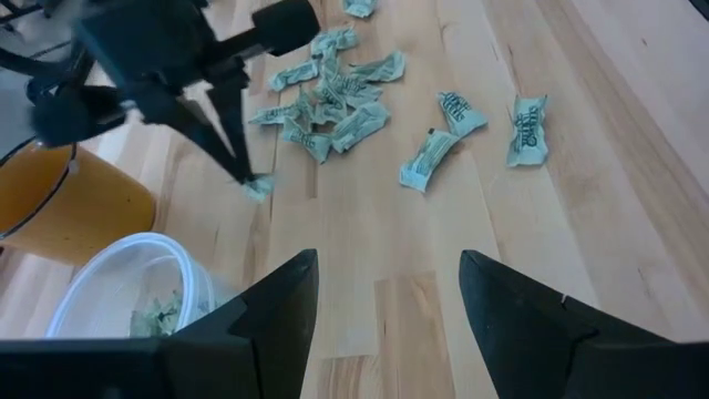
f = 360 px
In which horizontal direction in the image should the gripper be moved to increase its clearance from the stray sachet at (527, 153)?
left
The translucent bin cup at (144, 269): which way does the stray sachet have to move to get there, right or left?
left
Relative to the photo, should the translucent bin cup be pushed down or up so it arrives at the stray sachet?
up
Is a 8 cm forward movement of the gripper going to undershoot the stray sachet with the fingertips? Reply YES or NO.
YES
